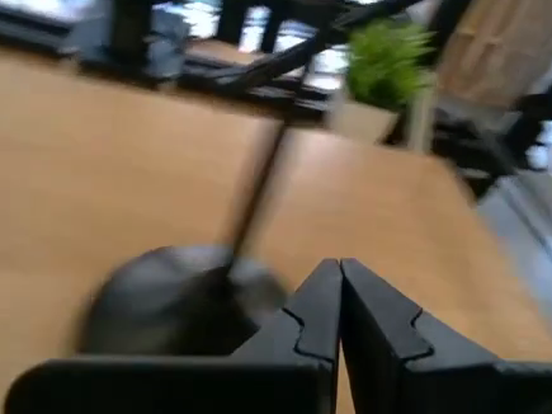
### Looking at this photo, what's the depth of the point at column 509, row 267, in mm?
roughly 202 mm

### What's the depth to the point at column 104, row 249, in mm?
roughly 140 mm

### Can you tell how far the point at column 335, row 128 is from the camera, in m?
roughly 0.53 m

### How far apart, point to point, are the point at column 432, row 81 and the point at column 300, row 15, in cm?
roughly 40 cm

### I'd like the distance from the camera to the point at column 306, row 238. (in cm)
roughly 17 cm

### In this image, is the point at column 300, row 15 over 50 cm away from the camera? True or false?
true

